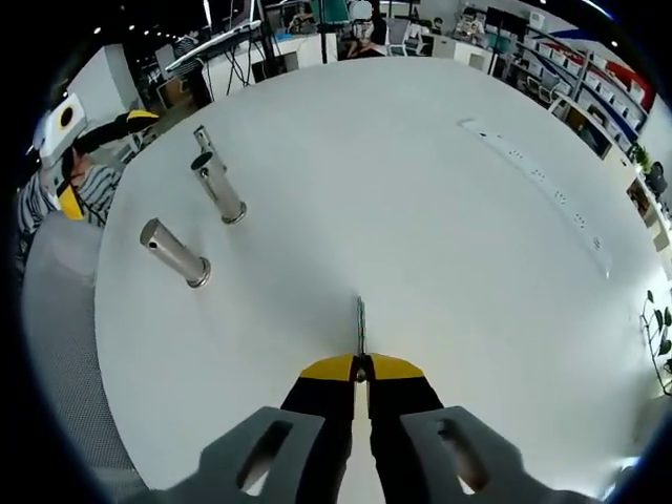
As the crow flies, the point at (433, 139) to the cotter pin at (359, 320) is 22.5 cm.
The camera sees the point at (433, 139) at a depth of 22.8 cm.
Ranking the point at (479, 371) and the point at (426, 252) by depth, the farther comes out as the point at (426, 252).
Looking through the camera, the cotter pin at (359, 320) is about 13.5 cm away.
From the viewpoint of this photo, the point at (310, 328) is 13.4 cm away.
